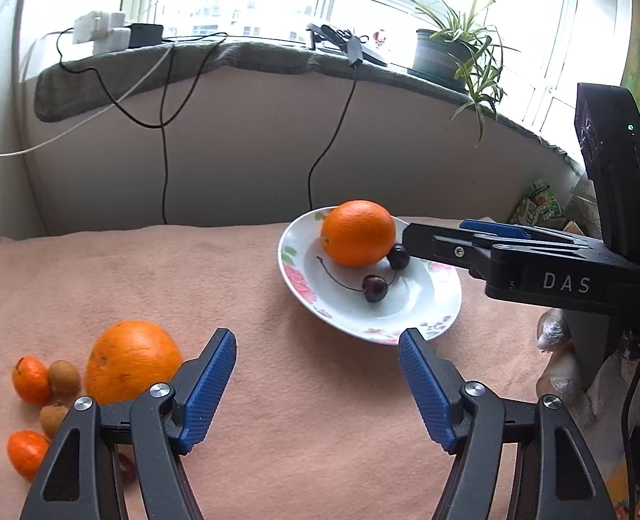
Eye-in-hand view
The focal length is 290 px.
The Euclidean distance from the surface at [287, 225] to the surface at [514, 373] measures 30.0 centimeters.
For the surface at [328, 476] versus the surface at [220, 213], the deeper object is the surface at [220, 213].
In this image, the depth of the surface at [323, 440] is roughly 16.3 centimeters.
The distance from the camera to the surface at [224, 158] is 37.9 centimeters.
